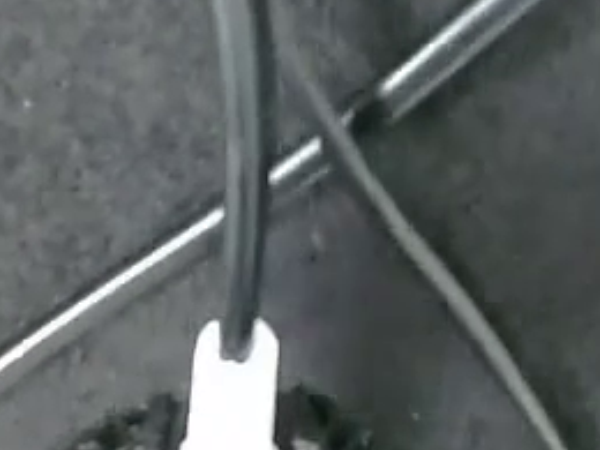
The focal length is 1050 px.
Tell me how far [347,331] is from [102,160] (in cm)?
3.8

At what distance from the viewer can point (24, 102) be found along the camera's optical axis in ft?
0.409

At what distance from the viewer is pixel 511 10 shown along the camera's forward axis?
0.118 meters

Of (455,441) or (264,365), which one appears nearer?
(264,365)

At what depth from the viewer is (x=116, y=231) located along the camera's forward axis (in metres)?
0.131

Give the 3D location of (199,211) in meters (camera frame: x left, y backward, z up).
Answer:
(0.012, -0.129, 0.002)

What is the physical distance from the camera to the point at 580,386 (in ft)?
0.454

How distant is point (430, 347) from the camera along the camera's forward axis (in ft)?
0.448

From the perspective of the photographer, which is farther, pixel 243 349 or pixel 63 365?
pixel 63 365

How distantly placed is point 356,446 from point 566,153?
4.2 cm

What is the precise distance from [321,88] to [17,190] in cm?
4.0

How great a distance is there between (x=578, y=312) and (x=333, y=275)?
32 mm

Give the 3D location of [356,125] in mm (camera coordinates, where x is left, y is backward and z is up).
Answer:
(-7, -124, 12)

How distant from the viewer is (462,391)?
0.139 m

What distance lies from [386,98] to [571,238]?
2.9 cm

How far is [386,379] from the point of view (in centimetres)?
13.9

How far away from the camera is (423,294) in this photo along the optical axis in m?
0.133

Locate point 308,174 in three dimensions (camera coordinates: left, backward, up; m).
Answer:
(-0.001, -0.127, 0.006)

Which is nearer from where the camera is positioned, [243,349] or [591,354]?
[243,349]

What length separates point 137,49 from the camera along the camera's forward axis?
12.1 cm

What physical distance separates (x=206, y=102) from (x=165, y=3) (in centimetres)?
1.2
